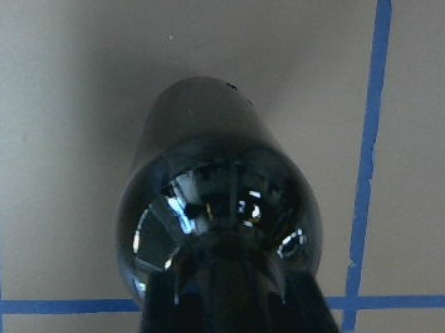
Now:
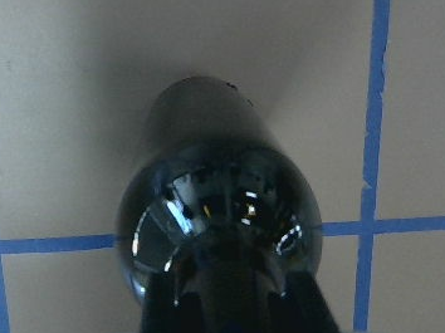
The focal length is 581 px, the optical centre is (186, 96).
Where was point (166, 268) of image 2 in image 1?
moved
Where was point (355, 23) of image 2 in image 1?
[348, 115]
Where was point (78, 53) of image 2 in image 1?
[91, 130]
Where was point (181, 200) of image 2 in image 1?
moved
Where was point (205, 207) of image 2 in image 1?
moved
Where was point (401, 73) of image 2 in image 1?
[388, 163]
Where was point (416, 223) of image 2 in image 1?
[396, 300]
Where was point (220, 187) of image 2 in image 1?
moved
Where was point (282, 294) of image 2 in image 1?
on the gripper
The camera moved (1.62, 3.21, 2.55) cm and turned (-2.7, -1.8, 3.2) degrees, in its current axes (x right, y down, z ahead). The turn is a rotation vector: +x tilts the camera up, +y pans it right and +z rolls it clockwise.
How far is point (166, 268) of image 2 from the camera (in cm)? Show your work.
In image 1: it moved, so can't triangulate
Depth ≈ 17.7 cm
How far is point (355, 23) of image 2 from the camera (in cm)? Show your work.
In image 1: (348, 115)
Lens distortion: small
Corrected for the turn = (348, 115) rotated by (2.7, 1.8, -3.2) degrees = (368, 78)
Disparity in y = 78 - 23 = 55 px
Pixels from centre = 78 - 96 = -18 px
Depth = (focal length * move down - pixels from centre * move ahead) / disparity = (581 * 3.21 - (-18) * 2.55) / 55 = (1865.01 - (-45.9)) / 55 = 1910.91 / 55 = 34.7 cm
